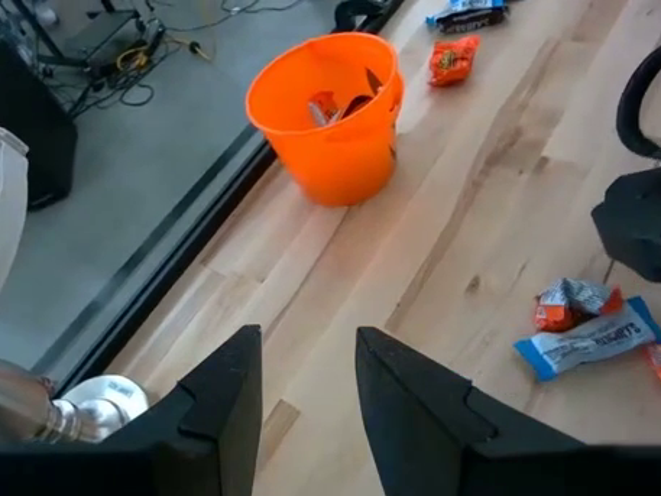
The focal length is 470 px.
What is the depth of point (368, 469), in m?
0.34
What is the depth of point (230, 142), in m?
2.10
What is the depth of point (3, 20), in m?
2.61
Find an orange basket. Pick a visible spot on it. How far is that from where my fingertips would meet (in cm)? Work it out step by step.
Where the fingertips would meet: at (310, 346), depth ≈ 11.0 cm
Orange basket: at (336, 71), depth ≈ 49.4 cm
Ahead = object depth − fingertip depth = 49.4 − 11.0 = 38.4 cm
Right of the fingertips ≈ 6.3 cm
Down from the fingertips ≈ -22.3 cm
Total distance = √(ahead² + right² + down²) = √(38.4² + 6.3² + (-22.3)²) = 44.9 cm
